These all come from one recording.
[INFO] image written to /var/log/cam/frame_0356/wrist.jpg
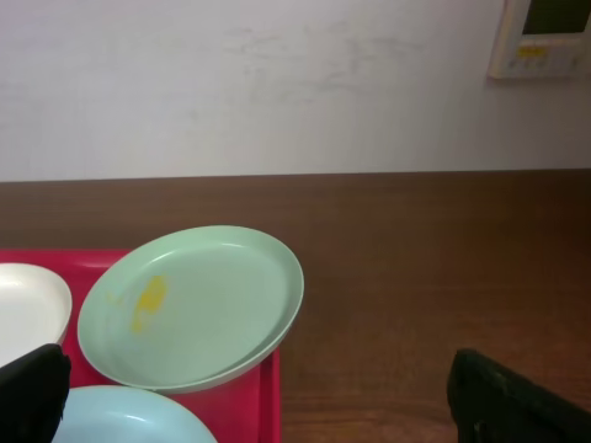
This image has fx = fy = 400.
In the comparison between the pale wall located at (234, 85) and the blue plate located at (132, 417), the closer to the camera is the blue plate.
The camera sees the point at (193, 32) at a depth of fifty-two centimetres.
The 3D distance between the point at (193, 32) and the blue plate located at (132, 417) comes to forty-seven centimetres.
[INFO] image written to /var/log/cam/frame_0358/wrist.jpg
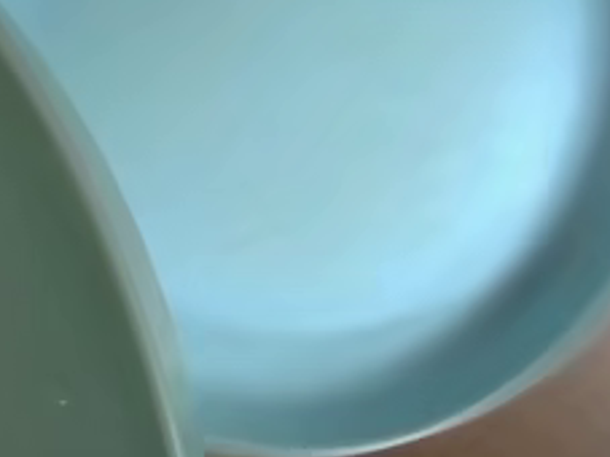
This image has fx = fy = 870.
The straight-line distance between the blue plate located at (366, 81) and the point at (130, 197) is seven centimetres.
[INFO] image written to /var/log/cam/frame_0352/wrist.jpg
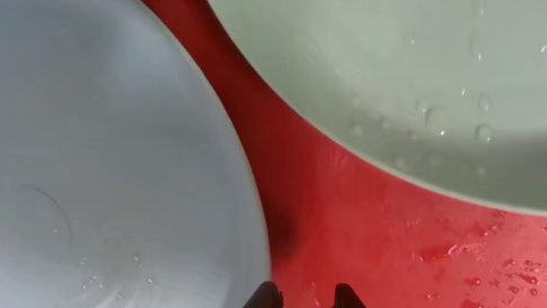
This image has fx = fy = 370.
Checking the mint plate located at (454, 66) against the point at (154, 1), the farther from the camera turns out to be the point at (154, 1).
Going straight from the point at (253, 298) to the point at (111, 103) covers seven centimetres.
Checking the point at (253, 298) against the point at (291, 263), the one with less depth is the point at (253, 298).
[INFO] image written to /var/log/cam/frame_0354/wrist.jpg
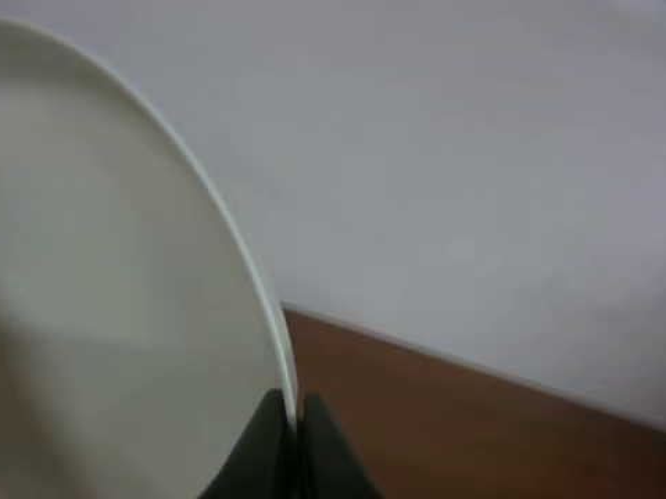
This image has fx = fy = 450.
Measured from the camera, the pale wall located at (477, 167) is forty-one centimetres away.
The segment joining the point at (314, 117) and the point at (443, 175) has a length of thirteen centimetres.
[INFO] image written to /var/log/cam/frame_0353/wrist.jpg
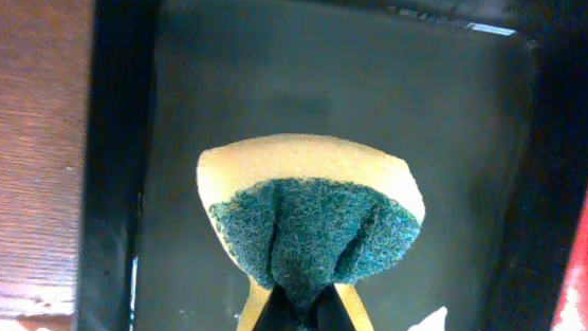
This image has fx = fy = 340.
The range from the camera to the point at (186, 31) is sixteen centimetres.
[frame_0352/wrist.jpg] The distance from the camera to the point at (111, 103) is eleven centimetres.
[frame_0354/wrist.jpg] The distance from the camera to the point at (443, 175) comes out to forty-one centimetres.
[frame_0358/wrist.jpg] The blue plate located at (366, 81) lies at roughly twenty-two centimetres from the camera.
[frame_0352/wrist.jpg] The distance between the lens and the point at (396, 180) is eleven centimetres.
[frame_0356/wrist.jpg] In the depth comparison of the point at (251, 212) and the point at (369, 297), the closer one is the point at (369, 297).
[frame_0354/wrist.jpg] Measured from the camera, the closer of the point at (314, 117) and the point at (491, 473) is the point at (314, 117).
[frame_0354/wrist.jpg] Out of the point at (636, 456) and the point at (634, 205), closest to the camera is the point at (634, 205).
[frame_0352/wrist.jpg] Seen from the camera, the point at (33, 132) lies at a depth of twelve centimetres.
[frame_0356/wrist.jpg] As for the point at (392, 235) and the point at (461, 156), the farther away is the point at (461, 156).
